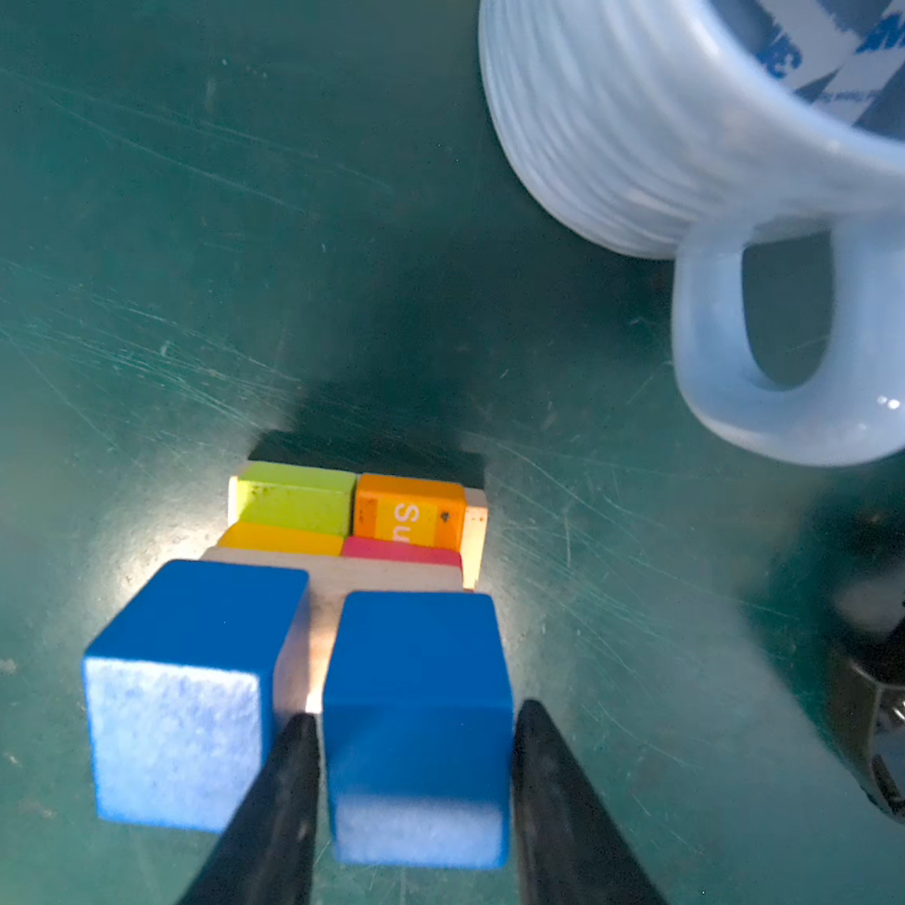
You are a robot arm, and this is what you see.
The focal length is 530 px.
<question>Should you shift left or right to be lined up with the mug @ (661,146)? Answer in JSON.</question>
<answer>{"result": "right"}</answer>
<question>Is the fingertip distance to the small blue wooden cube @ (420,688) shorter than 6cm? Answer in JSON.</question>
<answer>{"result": true}</answer>
